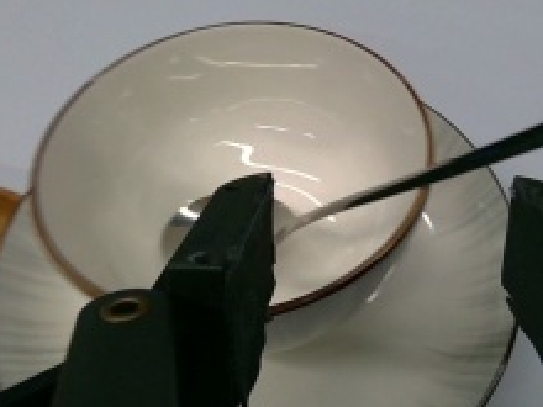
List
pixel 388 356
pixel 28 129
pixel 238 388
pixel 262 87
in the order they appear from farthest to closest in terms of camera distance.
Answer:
pixel 28 129 → pixel 262 87 → pixel 388 356 → pixel 238 388

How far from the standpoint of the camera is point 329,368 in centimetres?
17.3

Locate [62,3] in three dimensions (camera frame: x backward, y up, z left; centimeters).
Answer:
(-33.6, 12.2, 12.5)

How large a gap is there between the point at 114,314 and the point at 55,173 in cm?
10.8

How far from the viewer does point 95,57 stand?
0.303m

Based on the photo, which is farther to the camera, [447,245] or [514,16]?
[514,16]

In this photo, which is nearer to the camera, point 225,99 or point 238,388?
point 238,388

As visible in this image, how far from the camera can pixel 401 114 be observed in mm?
171

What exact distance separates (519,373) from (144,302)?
0.160 metres

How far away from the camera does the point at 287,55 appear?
193 mm

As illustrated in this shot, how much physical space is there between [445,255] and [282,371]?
0.232ft

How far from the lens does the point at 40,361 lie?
0.179 m

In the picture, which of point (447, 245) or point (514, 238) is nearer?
point (514, 238)

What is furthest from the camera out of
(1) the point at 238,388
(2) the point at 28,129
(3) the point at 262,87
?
(2) the point at 28,129

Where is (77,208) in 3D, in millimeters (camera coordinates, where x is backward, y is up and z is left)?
(-169, -1, 57)

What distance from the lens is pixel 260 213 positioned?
3.36 inches

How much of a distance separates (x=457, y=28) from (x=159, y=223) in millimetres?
203

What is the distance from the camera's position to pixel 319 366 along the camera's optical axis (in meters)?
0.174

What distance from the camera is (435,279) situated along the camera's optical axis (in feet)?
0.614

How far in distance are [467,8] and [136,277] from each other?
0.795ft

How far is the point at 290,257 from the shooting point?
8.16 inches

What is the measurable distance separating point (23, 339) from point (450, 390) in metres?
0.133

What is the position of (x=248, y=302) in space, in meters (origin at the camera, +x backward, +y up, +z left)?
(-0.078, -0.014, 0.003)
